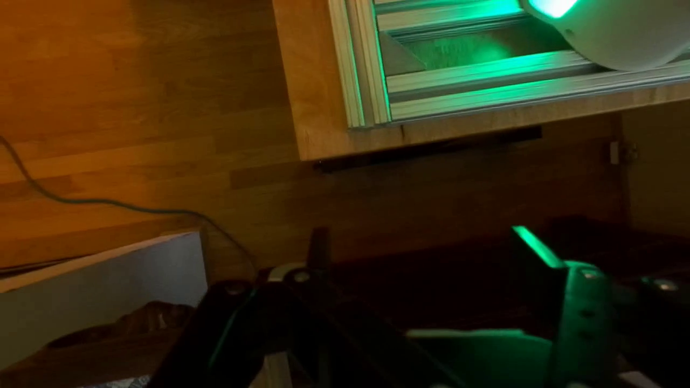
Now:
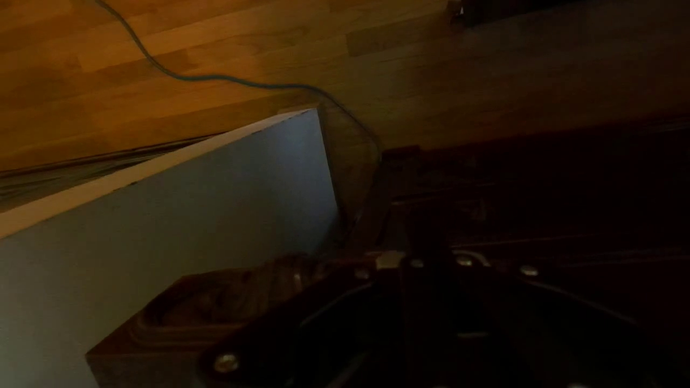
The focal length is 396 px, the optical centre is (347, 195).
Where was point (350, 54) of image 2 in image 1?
[232, 186]
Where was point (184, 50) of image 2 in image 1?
[70, 176]
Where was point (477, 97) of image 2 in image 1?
[337, 225]
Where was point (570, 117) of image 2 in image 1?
[407, 241]
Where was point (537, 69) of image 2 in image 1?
[380, 205]
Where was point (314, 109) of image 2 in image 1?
[196, 232]
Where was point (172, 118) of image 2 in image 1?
[43, 238]
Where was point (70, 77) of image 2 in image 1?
out of view
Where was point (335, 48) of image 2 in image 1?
[219, 181]
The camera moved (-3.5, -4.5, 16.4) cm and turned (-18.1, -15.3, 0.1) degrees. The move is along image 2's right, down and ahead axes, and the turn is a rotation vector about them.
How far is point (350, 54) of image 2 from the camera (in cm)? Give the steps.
Match in image 1: (232, 186)
Lens distortion: small
Without the rotation = (232, 186) rotated by (18.1, 15.3, -0.1) degrees = (338, 58)
Shift in x = 338 - 350 = -12 px
Pixels from centre = 338 - 347 = -9 px
Depth = (focal length * move right - pixels from centre * move ahead) / shift = (396 * (-3.5) - (-9) * 16.4) / (-12) = (-1386 - (-147.6)) / (-12) = -1238.4 / (-12) = 103.2 cm
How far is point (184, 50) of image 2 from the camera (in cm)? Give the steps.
Match in image 1: (70, 176)
Lens distortion: small
Without the rotation = (70, 176) rotated by (18.1, 15.3, -0.1) degrees = (194, 56)
Shift in x = 194 - 184 = 10 px
Pixels from centre = 194 - 347 = -153 px
Depth = (focal length * move right - pixels from centre * move ahead) / shift = (396 * (-3.5) - (-153) * 16.4) / 10 = (-1386 - (-2509.2)) / 10 = 1123.2 / 10 = 112.3 cm
